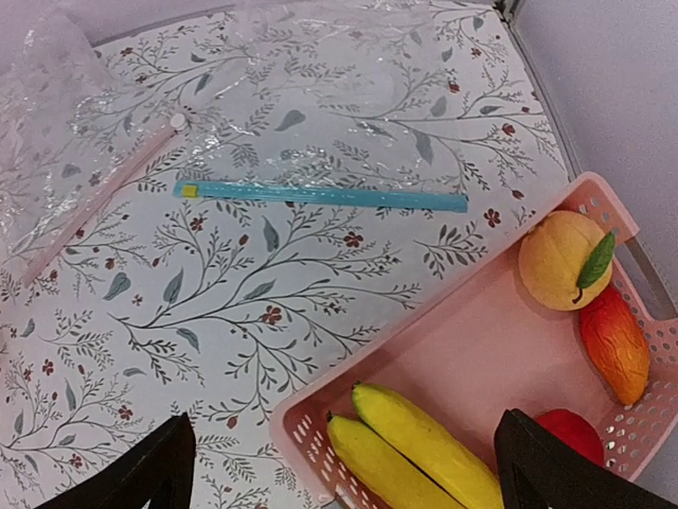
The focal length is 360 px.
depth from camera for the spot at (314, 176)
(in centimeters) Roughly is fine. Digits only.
31
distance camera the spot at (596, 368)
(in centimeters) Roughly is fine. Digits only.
26
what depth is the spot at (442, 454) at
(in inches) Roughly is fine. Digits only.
9
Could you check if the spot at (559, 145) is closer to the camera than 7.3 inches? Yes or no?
no
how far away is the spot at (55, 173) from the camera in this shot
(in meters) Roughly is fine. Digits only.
0.32
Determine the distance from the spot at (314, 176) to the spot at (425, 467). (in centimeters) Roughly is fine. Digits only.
25
